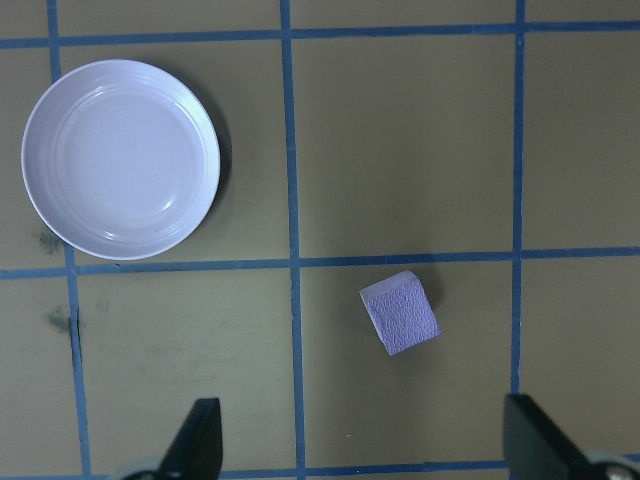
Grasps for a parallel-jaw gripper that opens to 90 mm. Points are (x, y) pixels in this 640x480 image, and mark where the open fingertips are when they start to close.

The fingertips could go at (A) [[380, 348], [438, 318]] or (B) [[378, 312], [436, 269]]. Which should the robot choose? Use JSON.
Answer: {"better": "A", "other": "finger_hits_object"}

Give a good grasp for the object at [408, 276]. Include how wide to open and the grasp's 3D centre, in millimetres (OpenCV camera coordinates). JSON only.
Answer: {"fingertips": [[362, 325], [433, 295]], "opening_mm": 78, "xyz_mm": [74, 75, 471]}

